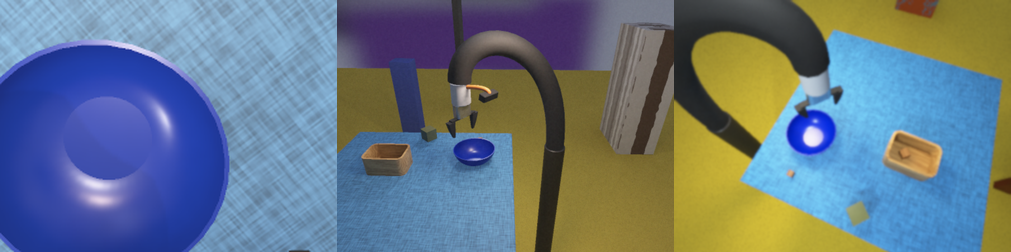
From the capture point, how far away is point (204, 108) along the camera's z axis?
28.0cm

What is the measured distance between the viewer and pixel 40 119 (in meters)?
0.32

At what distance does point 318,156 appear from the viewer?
1.123 feet

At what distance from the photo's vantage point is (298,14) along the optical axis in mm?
305

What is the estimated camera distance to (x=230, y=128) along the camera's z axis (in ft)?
1.09

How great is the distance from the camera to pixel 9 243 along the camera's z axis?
0.970 ft

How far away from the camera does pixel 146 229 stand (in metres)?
0.33

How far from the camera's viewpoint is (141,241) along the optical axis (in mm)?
325

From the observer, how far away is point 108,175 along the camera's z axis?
33.9cm
